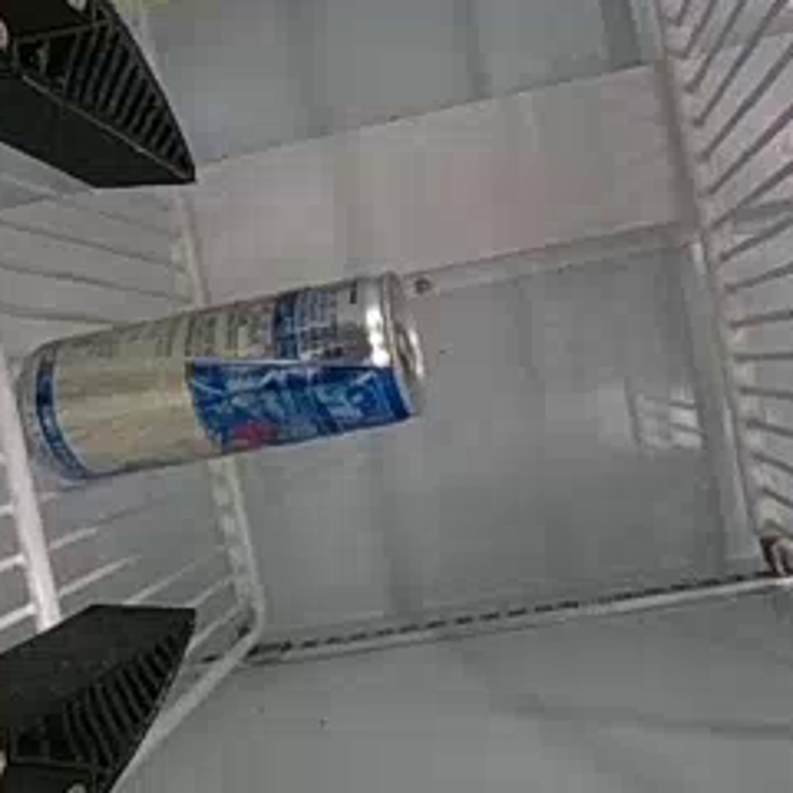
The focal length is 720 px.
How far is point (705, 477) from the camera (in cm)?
40.1
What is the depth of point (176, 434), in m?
0.239
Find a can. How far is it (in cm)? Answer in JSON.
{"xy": [279, 371], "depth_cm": 22.9}
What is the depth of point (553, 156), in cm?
38.0
